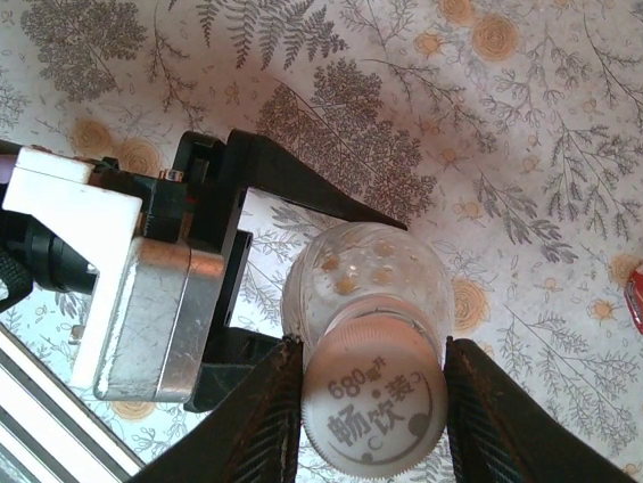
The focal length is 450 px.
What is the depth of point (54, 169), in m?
0.106
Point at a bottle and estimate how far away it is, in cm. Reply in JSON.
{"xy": [395, 414], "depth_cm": 8.6}
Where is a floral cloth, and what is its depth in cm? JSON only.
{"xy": [517, 95], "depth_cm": 36.1}
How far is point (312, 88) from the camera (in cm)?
35.4
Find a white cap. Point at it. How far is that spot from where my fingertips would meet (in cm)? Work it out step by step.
Where the fingertips would meet: pixel (375, 362), depth ≈ 9.6 cm
White cap: pixel (376, 391), depth ≈ 8.7 cm
Ahead = object depth − fingertip depth = 8.7 − 9.6 = -0.9 cm
Right of the fingertips ≈ 0.0 cm
Down from the fingertips ≈ 0.3 cm
Total distance = √(ahead² + right² + down²) = √((-0.9)² + 0.0² + 0.3²) = 0.9 cm
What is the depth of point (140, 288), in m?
0.111
